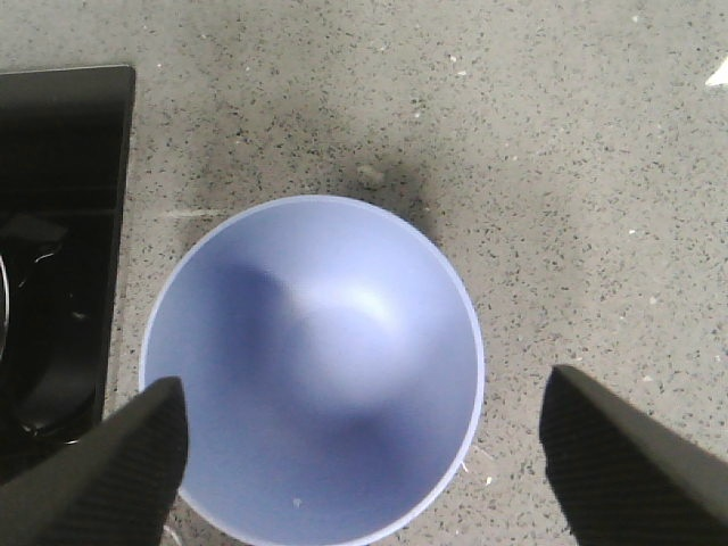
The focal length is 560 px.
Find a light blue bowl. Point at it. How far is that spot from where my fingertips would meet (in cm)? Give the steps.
Where the fingertips would meet: pixel (371, 412), depth ≈ 11.7 cm
Light blue bowl: pixel (308, 364), depth ≈ 30.2 cm
Ahead = object depth − fingertip depth = 30.2 − 11.7 = 18.5 cm
Right of the fingertips ≈ -3.3 cm
Down from the fingertips ≈ 2.4 cm
Distance = √(ahead² + right² + down²) = √(18.5² + (-3.3)² + 2.4²) = 18.9 cm
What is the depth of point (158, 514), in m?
0.10
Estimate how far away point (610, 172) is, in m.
0.31
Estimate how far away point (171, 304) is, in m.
0.26
